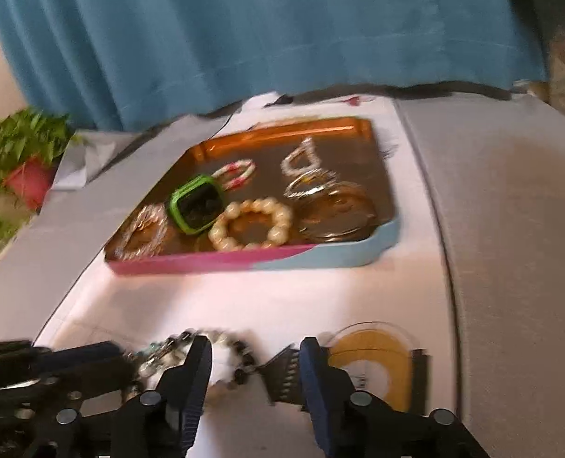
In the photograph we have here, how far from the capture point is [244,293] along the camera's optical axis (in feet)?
0.56

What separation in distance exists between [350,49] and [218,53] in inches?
10.71

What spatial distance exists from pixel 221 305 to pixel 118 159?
657 mm

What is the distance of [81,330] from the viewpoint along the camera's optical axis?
0.580ft

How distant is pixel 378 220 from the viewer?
18.5cm

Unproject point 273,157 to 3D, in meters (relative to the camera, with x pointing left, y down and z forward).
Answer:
(0.010, -0.086, 0.339)

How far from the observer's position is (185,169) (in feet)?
1.23

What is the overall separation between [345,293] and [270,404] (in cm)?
7.2

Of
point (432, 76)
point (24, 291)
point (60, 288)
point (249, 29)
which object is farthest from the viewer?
point (249, 29)

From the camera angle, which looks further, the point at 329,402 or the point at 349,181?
the point at 349,181

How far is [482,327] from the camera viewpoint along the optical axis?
0.11 meters

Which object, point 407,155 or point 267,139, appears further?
point 267,139

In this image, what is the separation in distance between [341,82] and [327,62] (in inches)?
1.78

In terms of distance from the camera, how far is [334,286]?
158 millimetres

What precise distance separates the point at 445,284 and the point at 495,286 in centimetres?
3.2

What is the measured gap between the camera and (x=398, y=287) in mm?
146

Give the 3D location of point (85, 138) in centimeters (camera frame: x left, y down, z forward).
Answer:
(46.1, -23.8, 55.3)

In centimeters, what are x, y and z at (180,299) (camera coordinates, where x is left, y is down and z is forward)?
(6.8, 4.6, 18.0)

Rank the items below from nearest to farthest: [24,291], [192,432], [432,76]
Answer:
1. [192,432]
2. [24,291]
3. [432,76]

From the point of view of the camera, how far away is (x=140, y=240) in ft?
0.84

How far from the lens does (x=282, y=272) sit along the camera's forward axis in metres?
0.18

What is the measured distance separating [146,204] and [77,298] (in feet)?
0.42
